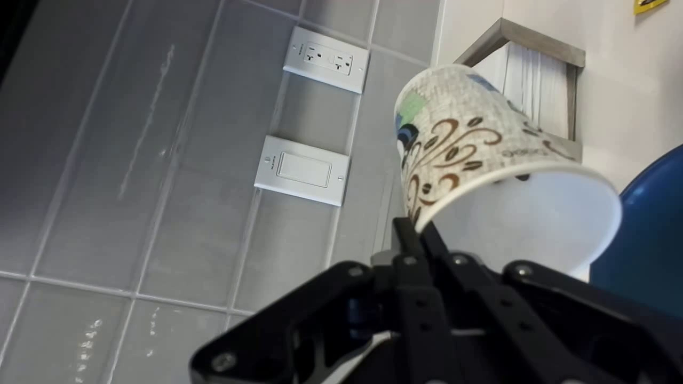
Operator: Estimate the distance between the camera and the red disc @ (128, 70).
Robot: There isn't a red disc in this view.
